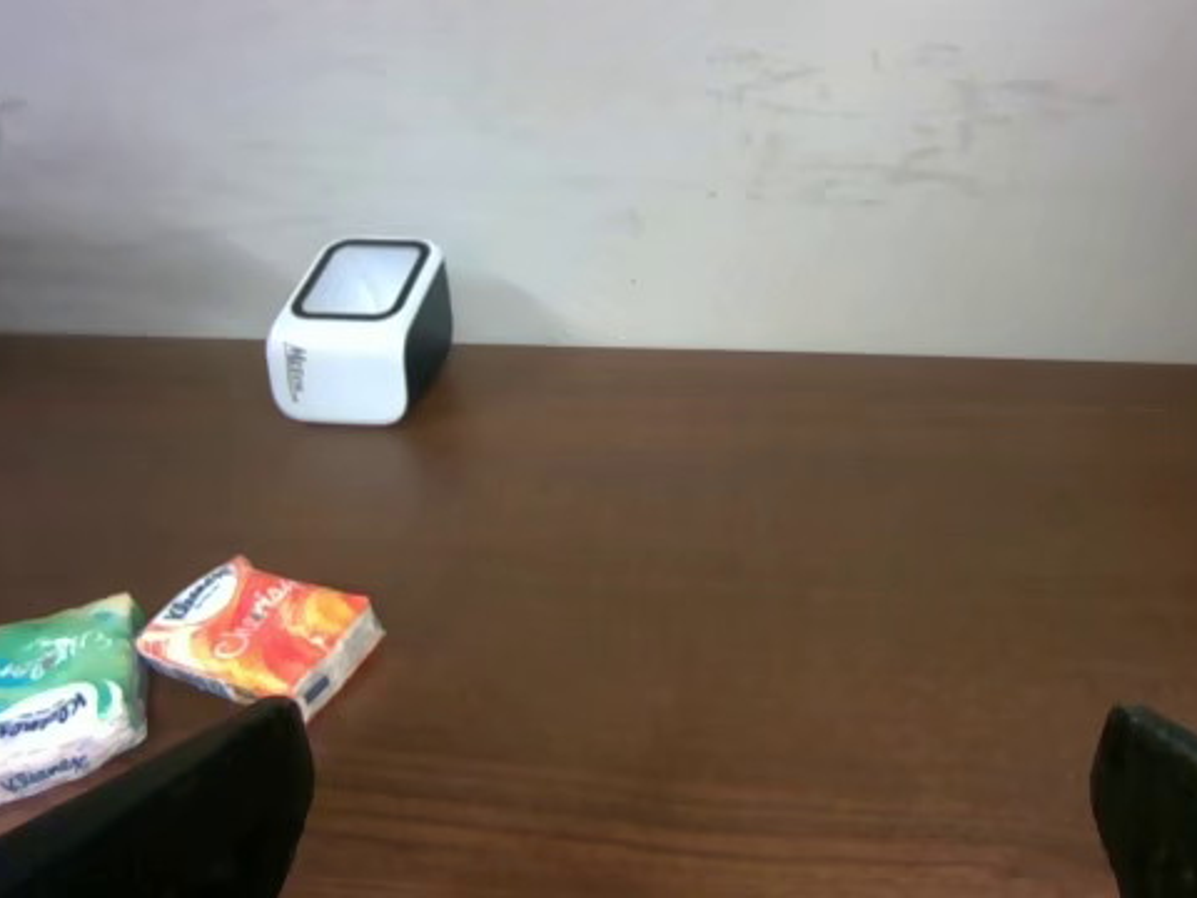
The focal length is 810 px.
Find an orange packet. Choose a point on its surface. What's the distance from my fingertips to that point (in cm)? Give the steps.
Where the fingertips would meet: at (696, 743), depth ≈ 9.5 cm
Orange packet: at (260, 634), depth ≈ 31.0 cm
Ahead = object depth − fingertip depth = 31.0 − 9.5 = 21.5 cm
Right of the fingertips ≈ -16.9 cm
Down from the fingertips ≈ 3.8 cm
Distance = √(ahead² + right² + down²) = √(21.5² + (-16.9)² + 3.8²) = 27.6 cm
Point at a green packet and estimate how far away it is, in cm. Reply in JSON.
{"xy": [48, 719], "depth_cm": 27.7}
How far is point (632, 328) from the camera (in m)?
0.631
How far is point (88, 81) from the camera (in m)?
0.562
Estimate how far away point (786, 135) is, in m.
0.553
